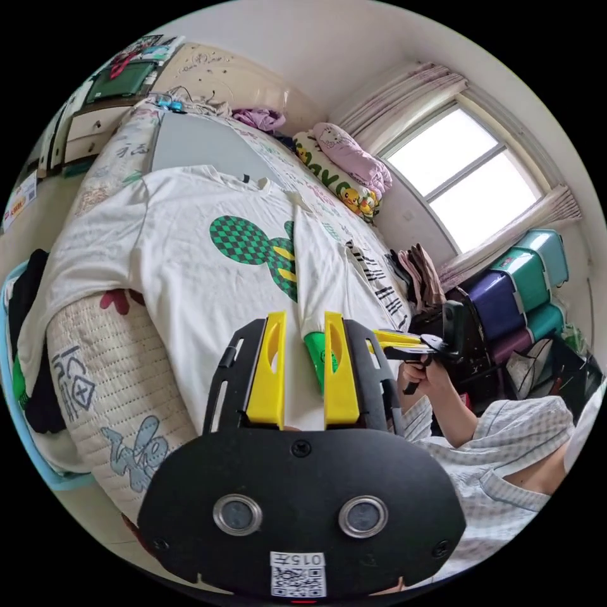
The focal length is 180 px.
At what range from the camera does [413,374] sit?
246mm

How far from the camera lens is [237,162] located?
1.381 feet

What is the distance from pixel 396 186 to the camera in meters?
1.314

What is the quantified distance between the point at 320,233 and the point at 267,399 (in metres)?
0.458

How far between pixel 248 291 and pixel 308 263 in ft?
0.510

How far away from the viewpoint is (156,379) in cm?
12.0

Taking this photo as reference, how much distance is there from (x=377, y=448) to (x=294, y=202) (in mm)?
558

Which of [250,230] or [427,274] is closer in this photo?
[250,230]

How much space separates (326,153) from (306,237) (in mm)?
1257

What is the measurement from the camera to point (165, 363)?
13.4 centimetres

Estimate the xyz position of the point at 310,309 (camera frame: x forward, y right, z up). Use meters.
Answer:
(0.277, 0.008, -0.001)

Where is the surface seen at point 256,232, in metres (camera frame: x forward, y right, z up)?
(0.300, -0.090, 0.139)

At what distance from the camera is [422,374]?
0.242 m

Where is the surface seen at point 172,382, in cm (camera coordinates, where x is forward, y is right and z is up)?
(12.9, -12.4, -6.9)

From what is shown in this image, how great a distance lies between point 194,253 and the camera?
0.198 m

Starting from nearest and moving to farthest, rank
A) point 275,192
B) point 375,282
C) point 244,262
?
point 244,262
point 275,192
point 375,282

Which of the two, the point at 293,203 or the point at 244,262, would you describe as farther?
the point at 293,203

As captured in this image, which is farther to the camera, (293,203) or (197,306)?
(293,203)

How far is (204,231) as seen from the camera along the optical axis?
22.5 centimetres

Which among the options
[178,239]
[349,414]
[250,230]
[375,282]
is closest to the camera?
[349,414]

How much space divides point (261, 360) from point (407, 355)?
0.611ft

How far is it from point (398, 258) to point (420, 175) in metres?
1.305

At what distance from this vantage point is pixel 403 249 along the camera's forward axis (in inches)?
57.17
